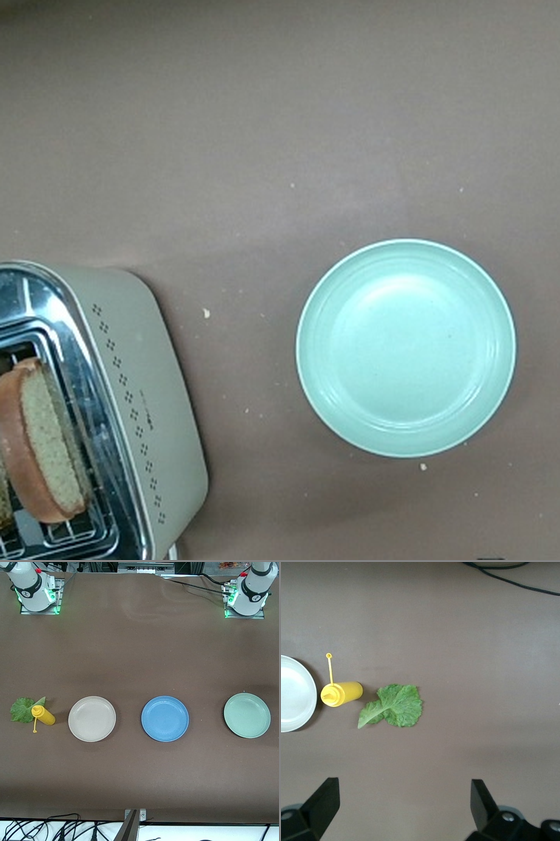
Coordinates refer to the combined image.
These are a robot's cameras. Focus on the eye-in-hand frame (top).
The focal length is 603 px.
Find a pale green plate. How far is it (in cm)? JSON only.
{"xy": [405, 348], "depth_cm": 56.5}
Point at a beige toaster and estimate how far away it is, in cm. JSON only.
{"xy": [148, 416], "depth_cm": 46.0}
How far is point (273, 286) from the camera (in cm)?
57.1
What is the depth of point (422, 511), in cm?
58.6
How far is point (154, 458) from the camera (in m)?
0.45
